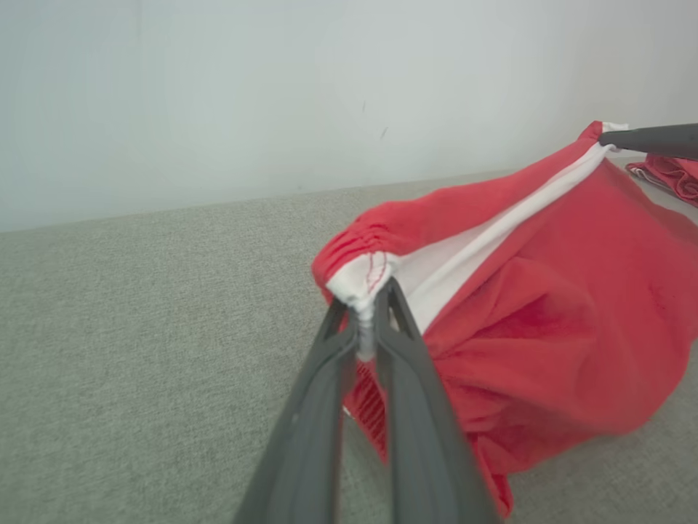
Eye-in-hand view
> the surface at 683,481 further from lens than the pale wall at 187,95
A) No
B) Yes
A) No
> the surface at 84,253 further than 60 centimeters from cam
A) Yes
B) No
B) No
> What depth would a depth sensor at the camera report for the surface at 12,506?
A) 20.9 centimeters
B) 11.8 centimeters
B) 11.8 centimeters
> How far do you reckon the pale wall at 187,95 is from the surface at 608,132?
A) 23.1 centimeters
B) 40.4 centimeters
B) 40.4 centimeters
